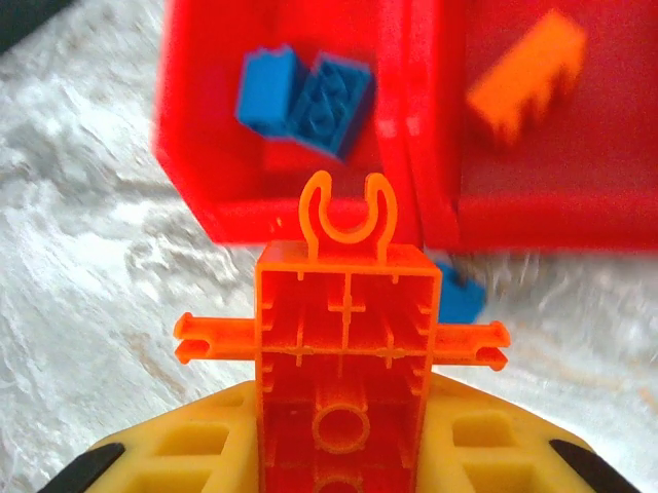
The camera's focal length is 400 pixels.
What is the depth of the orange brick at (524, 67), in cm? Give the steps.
Real size ≈ 2.7 cm
Edge pixels: (508, 51), (552, 96)
Size in the image = √((552 - 508)² + (96 - 51)²) = 63 px
Depth = focal length × real size / size in the image = 400 × 2.7 / 63 = 17.1 cm
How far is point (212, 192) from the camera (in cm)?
21.5
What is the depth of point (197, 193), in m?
0.21
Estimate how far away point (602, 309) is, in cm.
17.7
